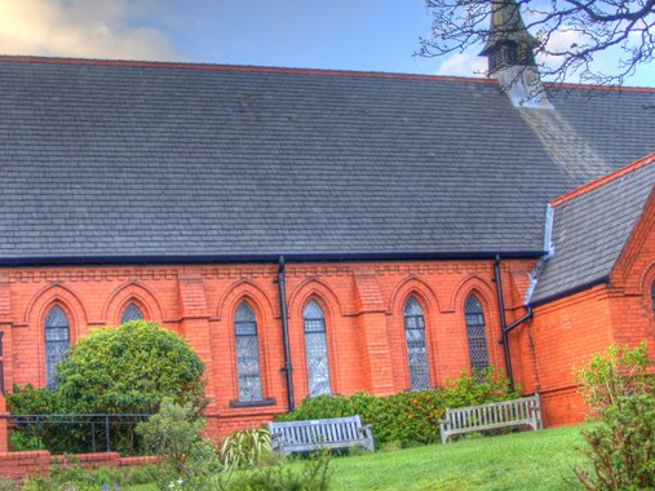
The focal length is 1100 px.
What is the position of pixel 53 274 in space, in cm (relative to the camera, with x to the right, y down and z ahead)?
(-628, 66, 2520)

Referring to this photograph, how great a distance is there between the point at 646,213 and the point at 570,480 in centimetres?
1756

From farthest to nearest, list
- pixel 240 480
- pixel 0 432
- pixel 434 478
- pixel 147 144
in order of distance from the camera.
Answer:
1. pixel 147 144
2. pixel 0 432
3. pixel 434 478
4. pixel 240 480

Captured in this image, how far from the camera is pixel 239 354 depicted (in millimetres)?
26876

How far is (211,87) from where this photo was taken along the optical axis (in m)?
32.1

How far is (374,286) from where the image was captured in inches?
1094

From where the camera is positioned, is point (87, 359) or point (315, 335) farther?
point (315, 335)

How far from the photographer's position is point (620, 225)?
85.4ft

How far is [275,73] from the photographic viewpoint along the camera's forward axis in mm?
33602

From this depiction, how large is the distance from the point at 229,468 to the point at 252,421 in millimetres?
12426

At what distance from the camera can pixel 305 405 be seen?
25.5 metres

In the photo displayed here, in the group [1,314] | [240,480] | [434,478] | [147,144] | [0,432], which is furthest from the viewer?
[147,144]

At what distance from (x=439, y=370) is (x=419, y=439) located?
308 centimetres

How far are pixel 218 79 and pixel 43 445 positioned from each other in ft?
47.3

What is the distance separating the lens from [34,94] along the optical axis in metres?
29.8

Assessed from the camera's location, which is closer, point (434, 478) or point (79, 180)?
point (434, 478)

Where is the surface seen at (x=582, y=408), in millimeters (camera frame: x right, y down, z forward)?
(5740, 3682, 25030)

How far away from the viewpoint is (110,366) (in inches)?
859

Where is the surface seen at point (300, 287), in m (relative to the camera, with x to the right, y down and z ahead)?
(-0.68, 1.04, 27.52)

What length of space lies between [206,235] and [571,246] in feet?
30.5

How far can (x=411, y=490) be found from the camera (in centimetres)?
1153

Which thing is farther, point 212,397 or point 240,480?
point 212,397

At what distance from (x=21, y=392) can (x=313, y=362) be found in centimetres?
727
